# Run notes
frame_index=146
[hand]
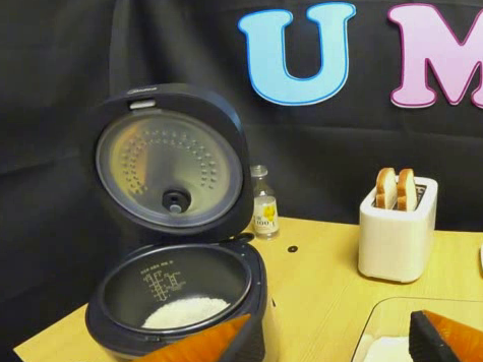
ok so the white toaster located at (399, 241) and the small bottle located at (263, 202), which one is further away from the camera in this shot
The small bottle.
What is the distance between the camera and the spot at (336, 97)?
76.9 centimetres.
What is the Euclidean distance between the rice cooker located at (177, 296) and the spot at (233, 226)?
17.2 centimetres.
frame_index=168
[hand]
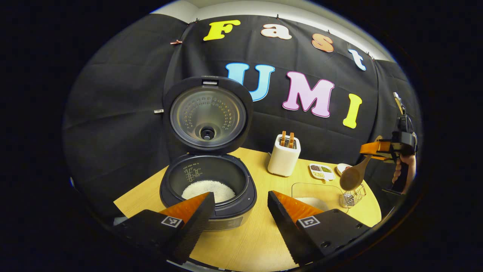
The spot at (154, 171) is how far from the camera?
79.4 centimetres.
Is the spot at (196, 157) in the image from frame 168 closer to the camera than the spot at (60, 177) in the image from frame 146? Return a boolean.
True
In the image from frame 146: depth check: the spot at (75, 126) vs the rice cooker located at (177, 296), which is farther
The spot at (75, 126).
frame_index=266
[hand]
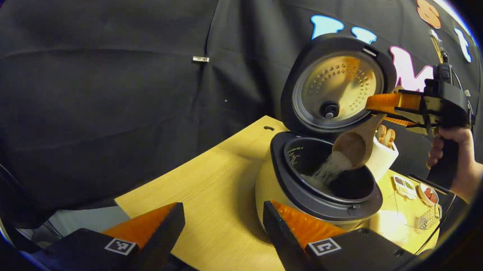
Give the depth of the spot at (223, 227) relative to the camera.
29.5 centimetres.
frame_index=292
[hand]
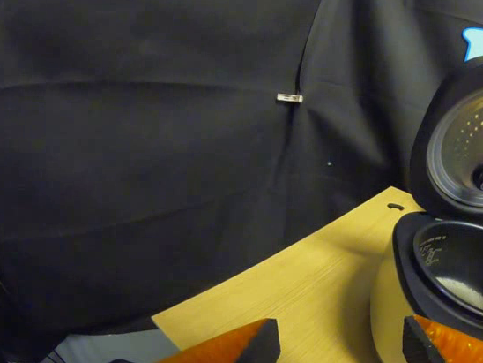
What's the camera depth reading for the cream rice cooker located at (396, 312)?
21.2 centimetres.
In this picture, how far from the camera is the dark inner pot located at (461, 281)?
30.2 centimetres.
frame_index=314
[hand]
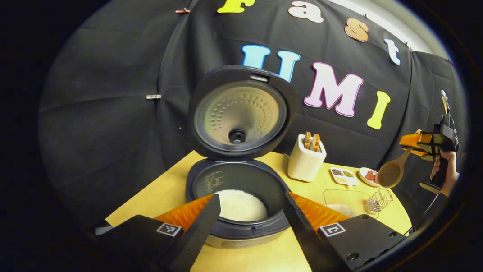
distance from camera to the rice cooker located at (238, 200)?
36.8 centimetres.
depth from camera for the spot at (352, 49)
51.5 centimetres.
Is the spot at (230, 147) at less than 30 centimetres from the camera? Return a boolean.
False
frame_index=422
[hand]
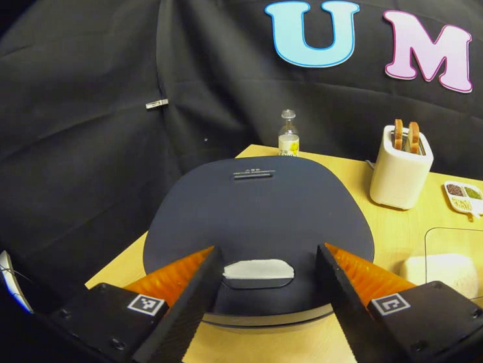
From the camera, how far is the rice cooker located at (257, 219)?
19.6 centimetres.
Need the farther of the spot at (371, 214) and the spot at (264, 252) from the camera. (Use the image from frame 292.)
The spot at (264, 252).
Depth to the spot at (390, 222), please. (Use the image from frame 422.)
36.9 centimetres.
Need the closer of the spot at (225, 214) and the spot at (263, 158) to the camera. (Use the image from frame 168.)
The spot at (225, 214).
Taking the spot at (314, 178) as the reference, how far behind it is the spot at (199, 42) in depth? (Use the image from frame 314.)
12.3 centimetres.
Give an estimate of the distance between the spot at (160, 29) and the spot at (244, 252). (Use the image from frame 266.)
86.1 centimetres.
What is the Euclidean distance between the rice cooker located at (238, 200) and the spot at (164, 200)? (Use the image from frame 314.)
22.9 centimetres.
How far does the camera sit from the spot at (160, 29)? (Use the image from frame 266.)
55.9 centimetres.
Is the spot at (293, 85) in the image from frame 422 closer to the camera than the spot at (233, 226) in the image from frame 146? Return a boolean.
False
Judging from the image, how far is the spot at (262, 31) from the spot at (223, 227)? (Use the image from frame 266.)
94.4 centimetres.
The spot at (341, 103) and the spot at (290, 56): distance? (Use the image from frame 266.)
56.1 centimetres.
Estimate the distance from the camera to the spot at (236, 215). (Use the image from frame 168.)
18.2 centimetres.
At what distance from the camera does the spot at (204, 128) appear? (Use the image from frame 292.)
77.8 centimetres.
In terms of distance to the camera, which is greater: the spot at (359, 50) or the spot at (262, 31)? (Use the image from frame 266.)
The spot at (262, 31).
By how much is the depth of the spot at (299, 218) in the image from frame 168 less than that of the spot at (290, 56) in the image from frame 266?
70.5 centimetres.
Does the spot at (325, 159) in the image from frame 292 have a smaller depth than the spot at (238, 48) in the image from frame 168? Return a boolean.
False
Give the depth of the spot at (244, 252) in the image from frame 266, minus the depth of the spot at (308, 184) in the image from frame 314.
-27.6 centimetres.
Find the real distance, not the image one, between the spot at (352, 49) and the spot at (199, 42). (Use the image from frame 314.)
96.0 centimetres.
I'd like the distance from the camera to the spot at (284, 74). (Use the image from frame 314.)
70.0 centimetres.
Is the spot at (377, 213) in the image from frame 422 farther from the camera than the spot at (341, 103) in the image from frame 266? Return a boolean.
True
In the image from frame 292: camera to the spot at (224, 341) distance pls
11.7 centimetres.
